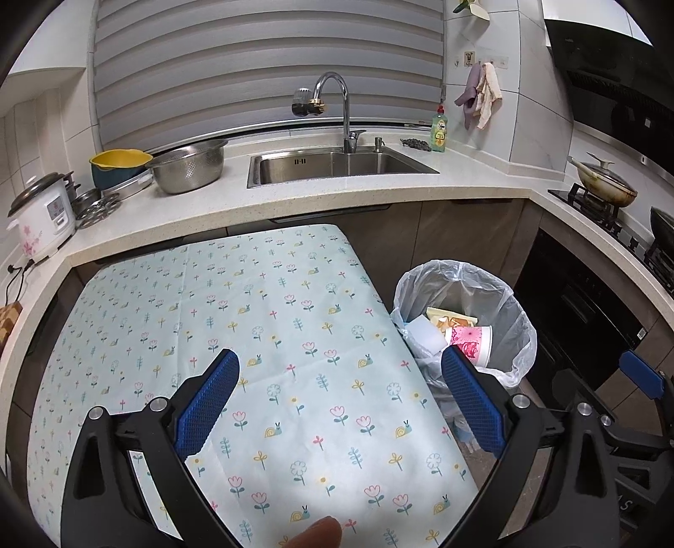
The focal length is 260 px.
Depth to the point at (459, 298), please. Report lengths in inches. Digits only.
18
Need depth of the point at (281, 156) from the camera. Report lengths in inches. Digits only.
36
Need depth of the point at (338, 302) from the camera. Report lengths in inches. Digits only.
15
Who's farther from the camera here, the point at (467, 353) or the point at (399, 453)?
point at (467, 353)
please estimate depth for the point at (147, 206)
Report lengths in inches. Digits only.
23
